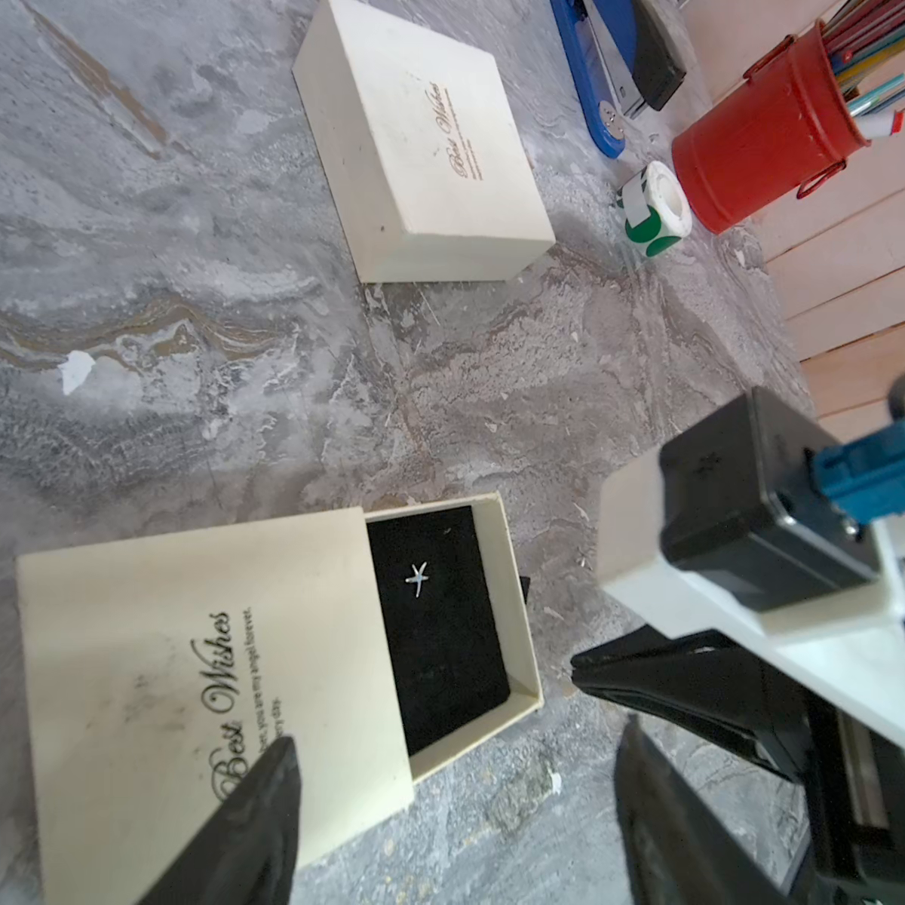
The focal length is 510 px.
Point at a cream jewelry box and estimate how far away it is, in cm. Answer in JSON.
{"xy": [186, 688], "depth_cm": 11.2}
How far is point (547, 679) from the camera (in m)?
0.223
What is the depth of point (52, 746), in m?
0.097
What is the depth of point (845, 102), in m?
0.359
